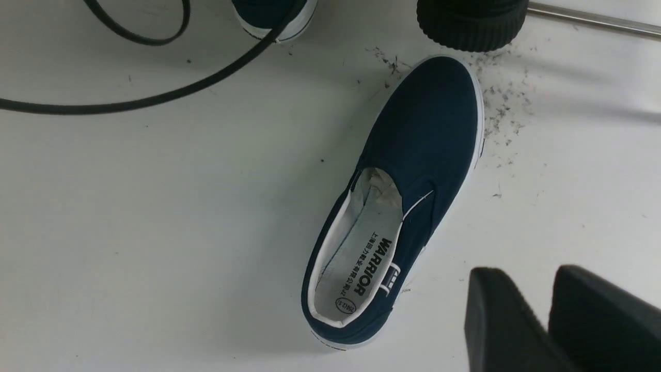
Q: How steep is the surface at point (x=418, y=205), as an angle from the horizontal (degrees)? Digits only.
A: 50
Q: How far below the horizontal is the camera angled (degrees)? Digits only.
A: 67
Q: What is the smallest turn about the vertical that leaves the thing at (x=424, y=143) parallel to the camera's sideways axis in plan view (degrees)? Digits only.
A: 59
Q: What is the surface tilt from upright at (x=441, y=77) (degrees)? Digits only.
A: 77
